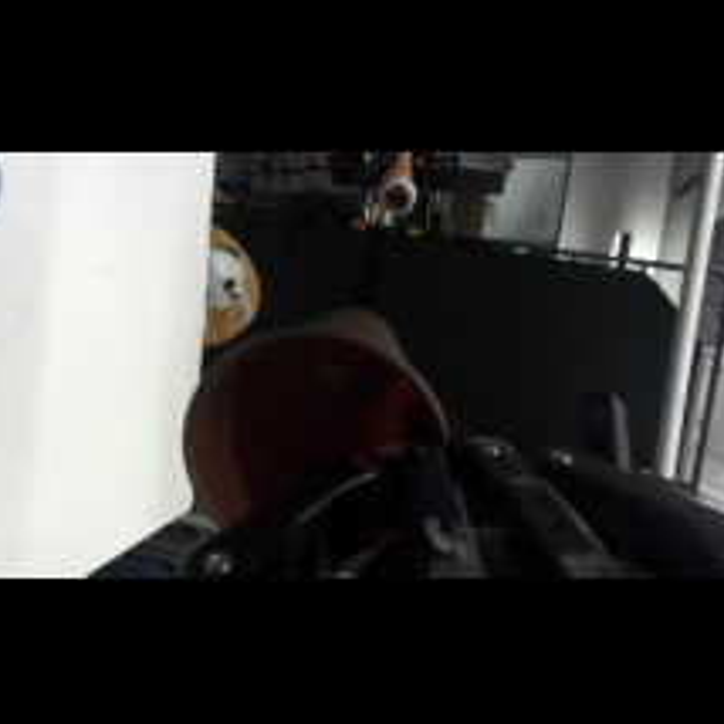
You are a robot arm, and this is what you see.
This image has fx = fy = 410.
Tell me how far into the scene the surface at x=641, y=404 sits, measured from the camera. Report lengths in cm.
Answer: 120.6
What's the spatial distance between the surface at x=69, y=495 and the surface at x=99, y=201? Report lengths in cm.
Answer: 32.0
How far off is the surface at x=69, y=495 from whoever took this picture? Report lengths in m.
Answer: 0.439
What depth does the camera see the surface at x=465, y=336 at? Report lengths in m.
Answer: 1.250
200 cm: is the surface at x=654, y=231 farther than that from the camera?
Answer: yes
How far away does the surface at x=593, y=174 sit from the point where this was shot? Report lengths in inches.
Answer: 117.0
